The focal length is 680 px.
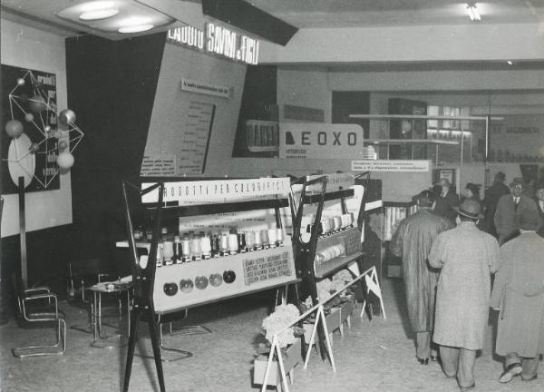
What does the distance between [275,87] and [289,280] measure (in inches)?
269

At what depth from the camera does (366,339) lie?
746 cm

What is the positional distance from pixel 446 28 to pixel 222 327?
5.70 metres

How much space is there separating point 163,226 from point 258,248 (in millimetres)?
3011

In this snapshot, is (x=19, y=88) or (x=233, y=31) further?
(x=233, y=31)

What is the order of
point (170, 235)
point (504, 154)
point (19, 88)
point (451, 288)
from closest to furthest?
1. point (451, 288)
2. point (170, 235)
3. point (19, 88)
4. point (504, 154)

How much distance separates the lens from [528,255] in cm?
584

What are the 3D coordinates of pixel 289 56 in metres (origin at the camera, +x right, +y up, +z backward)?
(0.28, 2.23, -10.85)

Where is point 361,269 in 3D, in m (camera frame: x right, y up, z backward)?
(1.10, -0.91, -8.37)

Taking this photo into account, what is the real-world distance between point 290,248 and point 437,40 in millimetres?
5280

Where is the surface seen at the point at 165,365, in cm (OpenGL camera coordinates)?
(-102, -161, -646)

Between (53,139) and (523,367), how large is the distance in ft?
20.6

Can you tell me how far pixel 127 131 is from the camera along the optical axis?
29.5ft

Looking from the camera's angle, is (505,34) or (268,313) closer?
(268,313)

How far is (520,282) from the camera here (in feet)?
19.3

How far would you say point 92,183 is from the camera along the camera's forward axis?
9391 mm

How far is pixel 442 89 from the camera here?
1439 cm

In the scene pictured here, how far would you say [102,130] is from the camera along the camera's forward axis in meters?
9.13

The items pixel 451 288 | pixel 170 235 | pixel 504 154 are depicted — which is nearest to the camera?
pixel 451 288

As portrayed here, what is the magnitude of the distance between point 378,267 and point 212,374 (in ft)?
11.6

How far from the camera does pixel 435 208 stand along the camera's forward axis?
35.7ft

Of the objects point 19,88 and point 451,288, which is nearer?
point 451,288

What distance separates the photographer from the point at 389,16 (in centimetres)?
991
